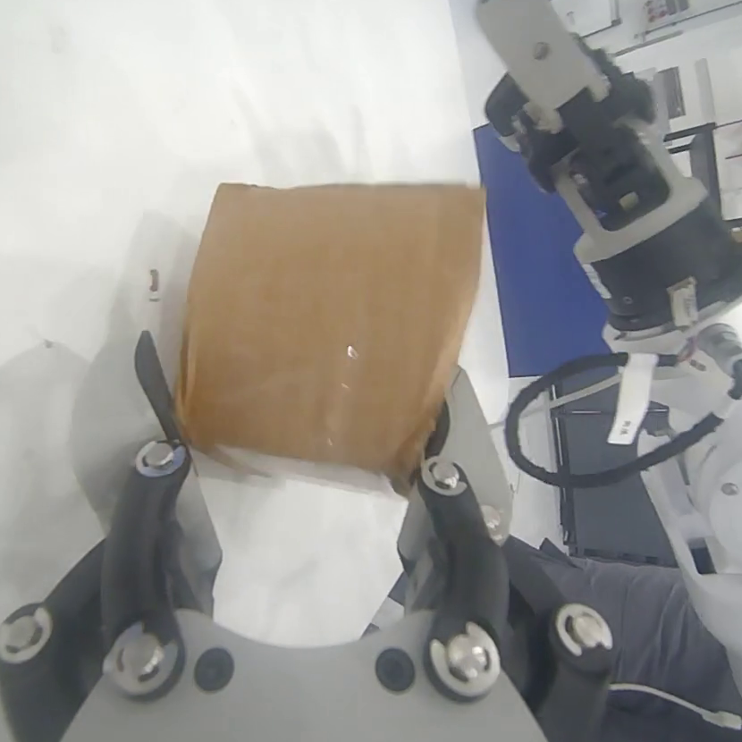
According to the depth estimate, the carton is 10.9 cm from the camera.
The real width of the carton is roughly 7.3 cm.
